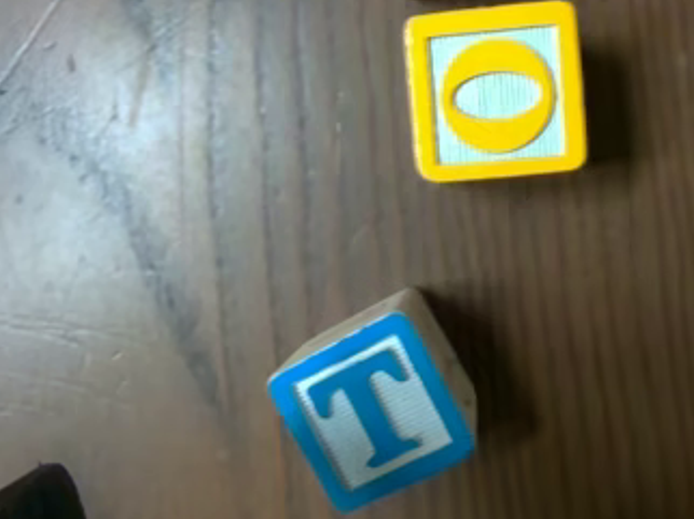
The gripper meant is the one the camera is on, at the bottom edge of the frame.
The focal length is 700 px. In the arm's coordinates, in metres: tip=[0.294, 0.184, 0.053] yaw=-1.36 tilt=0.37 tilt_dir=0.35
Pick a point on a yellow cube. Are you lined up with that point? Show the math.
Yellow cube: pixel (496, 89)
Where the gripper would land: (425, 427)
Gap right in the image ≈ 0.012 m
Gap up in the image ≈ 0.061 m
Image right, in the arm's axes = (cos(yaw), sin(yaw)) = (cos(-1.36), sin(-1.36)) = (0.209, -0.978)
Image up, in the arm's axes = (-sin(yaw), cos(yaw)) = (0.978, 0.209)
Move = gap right · image right + gap up · image up = 0.012 · (0.209, -0.978) + 0.061 · (0.978, 0.209) = (0.062, 0.001) m
Target = tip + move = (0.294, 0.184) + (0.062, 0.001) = (0.356, 0.185) m
Length of the move = √(0.062² + 0.001²) = 0.062 m
Lined up (within 0.02 m)? 0.062 ≥ 0.02, so no
